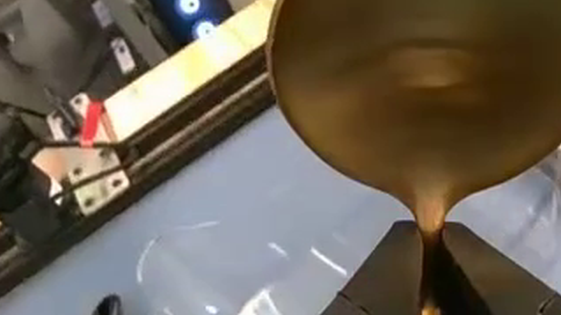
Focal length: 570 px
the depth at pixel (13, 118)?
0.520 m.
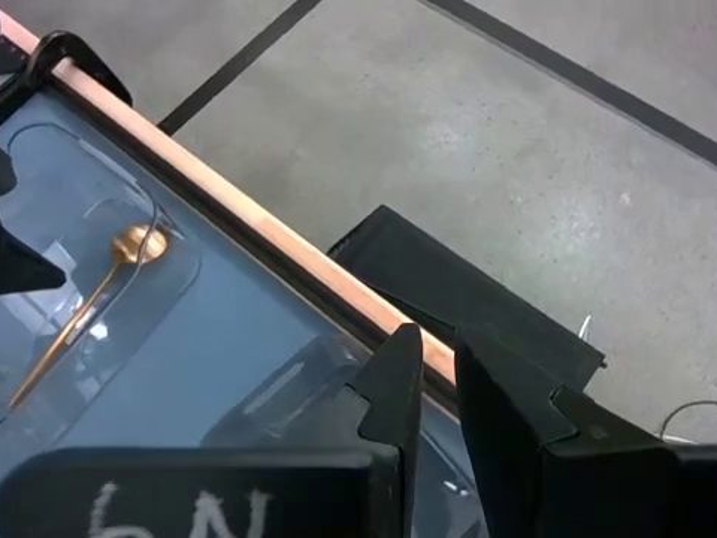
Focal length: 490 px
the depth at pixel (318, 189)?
1.447 m.
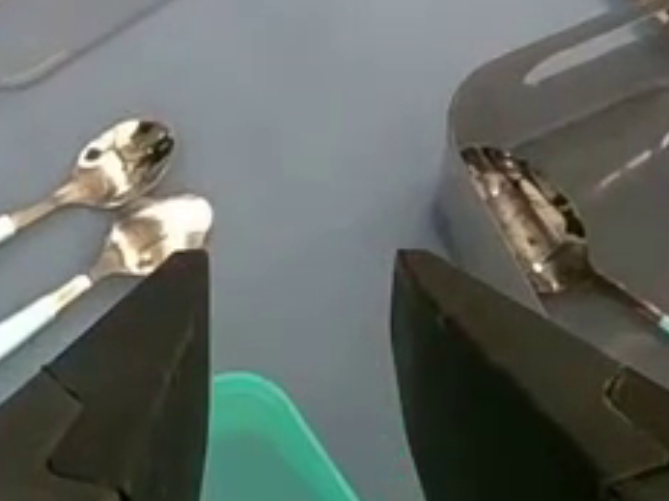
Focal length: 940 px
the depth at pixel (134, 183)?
0.352 m.
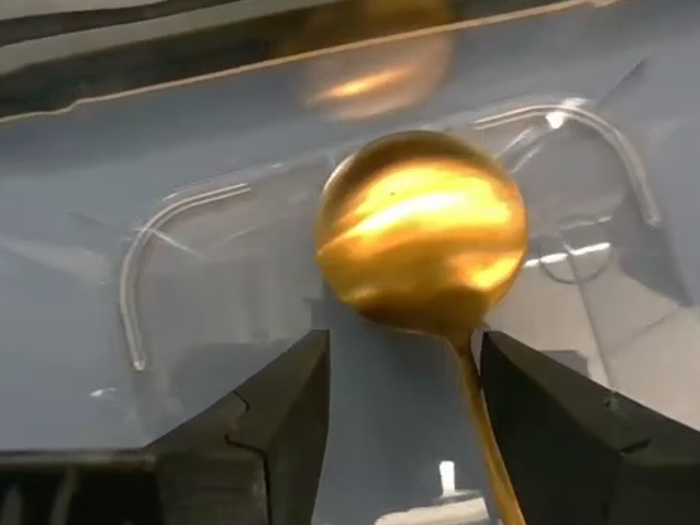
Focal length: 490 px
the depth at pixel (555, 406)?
0.072 m.
